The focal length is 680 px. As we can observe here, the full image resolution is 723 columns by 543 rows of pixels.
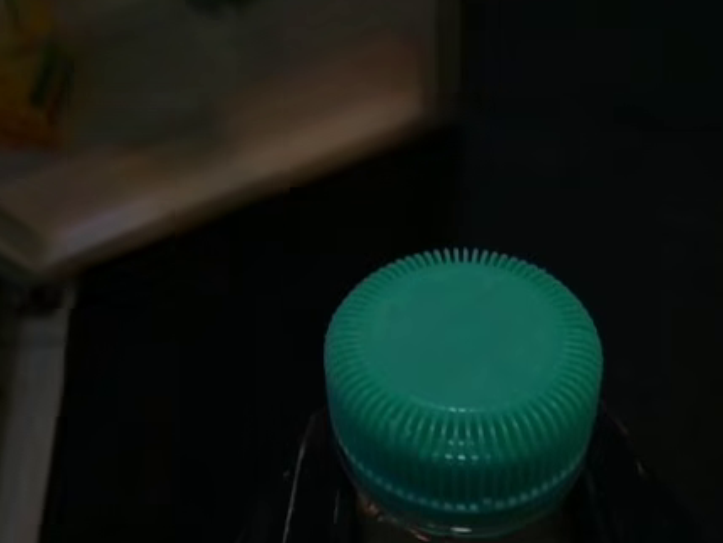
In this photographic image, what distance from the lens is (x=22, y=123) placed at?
0.42 meters

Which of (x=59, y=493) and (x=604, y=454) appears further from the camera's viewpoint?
(x=59, y=493)

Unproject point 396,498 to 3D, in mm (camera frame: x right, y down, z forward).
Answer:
(4, 23, 70)

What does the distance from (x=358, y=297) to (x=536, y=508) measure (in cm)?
3.1

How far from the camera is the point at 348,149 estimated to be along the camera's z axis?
1.949 feet

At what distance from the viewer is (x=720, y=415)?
0.48m

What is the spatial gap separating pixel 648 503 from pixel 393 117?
54.1cm

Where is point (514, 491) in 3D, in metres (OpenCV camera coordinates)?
(0.016, 0.022, 0.068)

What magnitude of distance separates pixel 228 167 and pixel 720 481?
0.45 metres

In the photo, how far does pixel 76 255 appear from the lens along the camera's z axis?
591mm

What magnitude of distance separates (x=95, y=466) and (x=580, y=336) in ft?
1.78

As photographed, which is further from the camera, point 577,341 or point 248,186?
point 248,186

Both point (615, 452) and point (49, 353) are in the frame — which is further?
point (49, 353)

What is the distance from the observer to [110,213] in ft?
1.91

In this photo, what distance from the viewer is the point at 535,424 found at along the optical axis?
65mm

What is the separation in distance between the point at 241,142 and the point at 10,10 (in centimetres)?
21.8

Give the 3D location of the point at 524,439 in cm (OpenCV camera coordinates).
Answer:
(1.6, 1.6, 6.5)

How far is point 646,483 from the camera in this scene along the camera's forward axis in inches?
3.11

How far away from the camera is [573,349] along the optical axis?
72 millimetres

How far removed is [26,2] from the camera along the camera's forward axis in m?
0.36

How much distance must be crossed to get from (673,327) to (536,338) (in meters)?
0.49
